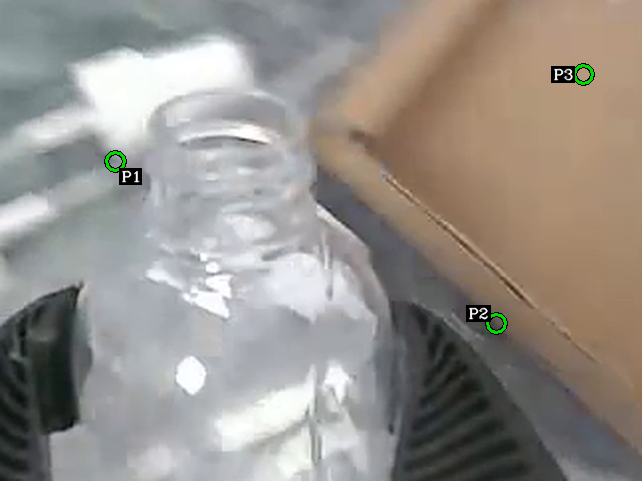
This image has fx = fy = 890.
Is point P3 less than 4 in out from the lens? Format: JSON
{"result": false}
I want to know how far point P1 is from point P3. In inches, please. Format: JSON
{"result_in": 6}
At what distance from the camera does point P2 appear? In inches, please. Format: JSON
{"result_in": 10}
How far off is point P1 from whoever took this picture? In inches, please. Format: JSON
{"result_in": 9}
